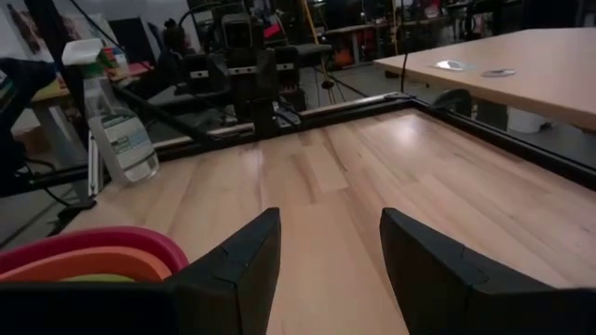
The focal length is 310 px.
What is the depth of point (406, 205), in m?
0.385
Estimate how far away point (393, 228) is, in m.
0.092
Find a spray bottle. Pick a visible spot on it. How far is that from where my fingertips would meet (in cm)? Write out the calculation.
Where the fingertips would meet: pixel (329, 220), depth ≈ 10.9 cm
Spray bottle: pixel (118, 131), depth ≈ 55.8 cm
Forward = object depth - fingertip depth = 55.8 - 10.9 = 44.9 cm
Right of the fingertips ≈ -34.6 cm
Down from the fingertips ≈ -8.7 cm
Distance = √(forward² + right² + down²) = √(44.9² + (-34.6)² + (-8.7)²) = 57.3 cm
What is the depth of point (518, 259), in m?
0.283
